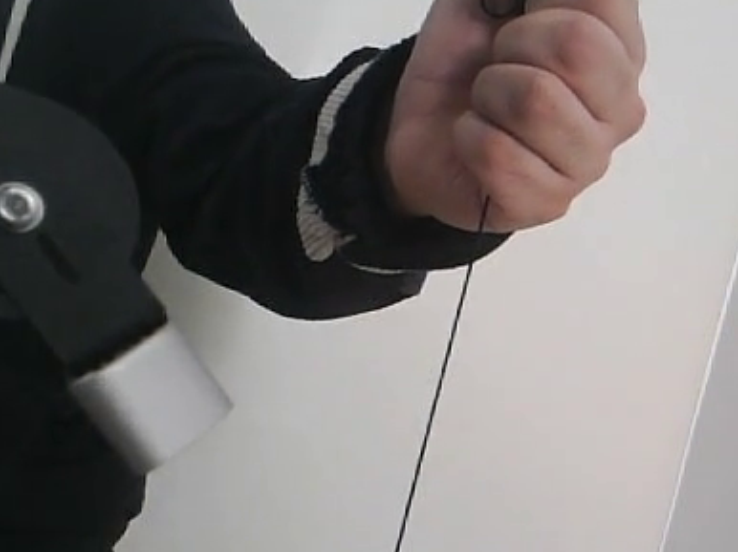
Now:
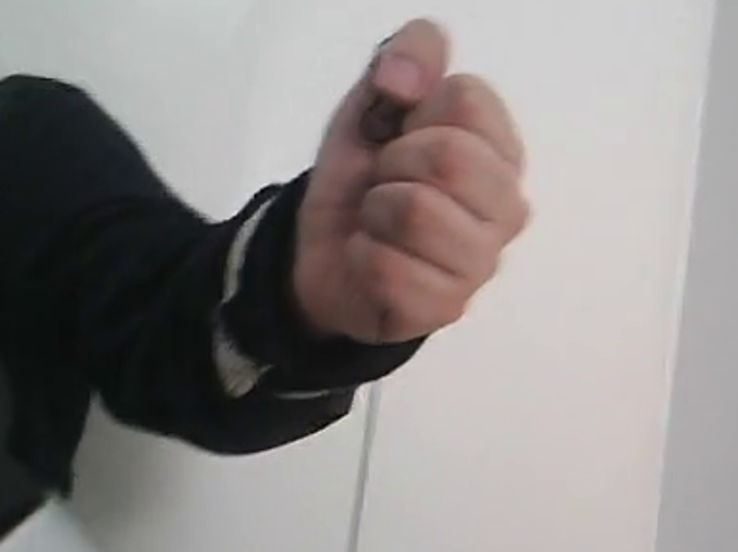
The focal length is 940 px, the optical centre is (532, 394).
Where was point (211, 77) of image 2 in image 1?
out of view
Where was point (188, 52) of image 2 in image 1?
out of view
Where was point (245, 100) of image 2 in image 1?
out of view
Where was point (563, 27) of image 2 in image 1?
out of view
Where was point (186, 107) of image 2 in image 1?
out of view
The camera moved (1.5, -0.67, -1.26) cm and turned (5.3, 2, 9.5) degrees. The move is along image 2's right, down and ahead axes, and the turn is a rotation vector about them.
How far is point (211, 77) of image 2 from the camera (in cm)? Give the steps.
In image 1: out of view, so can't triangulate
Depth ~ 60.6 cm
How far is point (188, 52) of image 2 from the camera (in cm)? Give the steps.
In image 1: out of view, so can't triangulate
Depth ~ 59.6 cm
